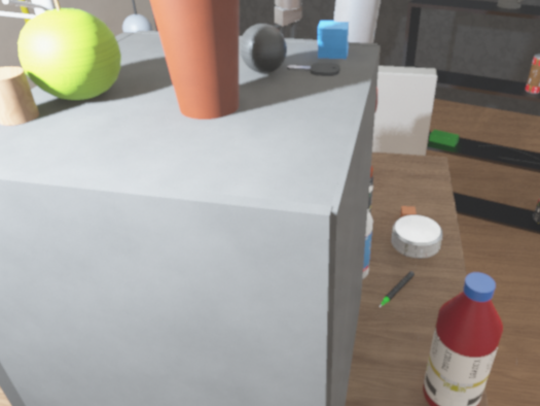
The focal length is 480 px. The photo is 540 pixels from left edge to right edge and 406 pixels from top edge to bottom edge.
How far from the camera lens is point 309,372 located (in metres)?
0.339

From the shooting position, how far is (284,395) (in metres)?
0.361

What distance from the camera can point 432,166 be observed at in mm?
1045

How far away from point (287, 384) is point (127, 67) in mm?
326

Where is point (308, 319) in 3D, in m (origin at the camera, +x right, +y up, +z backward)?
(0.025, -0.075, -0.309)

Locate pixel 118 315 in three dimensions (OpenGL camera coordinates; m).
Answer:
(-0.107, -0.081, -0.356)

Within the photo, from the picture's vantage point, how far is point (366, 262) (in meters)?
0.749

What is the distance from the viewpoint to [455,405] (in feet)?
1.779

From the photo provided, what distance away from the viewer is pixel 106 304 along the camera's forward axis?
352mm

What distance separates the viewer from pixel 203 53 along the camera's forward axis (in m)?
0.337

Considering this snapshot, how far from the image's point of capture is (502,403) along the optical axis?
1324mm

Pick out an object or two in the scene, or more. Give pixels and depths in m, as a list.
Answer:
- can (417,236): 0.790 m
- cylinder (10,95): 0.362 m
- bottle (463,349): 0.491 m
- ball (263,48): 0.421 m

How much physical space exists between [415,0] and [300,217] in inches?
69.93
